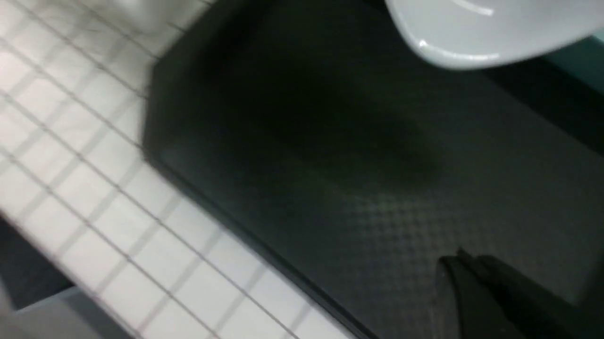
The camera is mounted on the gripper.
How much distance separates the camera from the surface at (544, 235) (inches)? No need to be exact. The camera is 15 in from the surface at (544, 235).
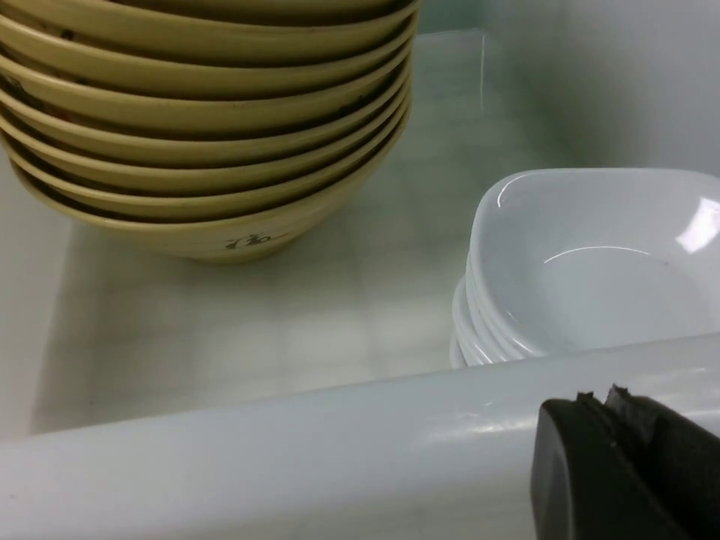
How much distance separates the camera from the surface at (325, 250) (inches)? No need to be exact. The camera is 16 in from the surface at (325, 250).
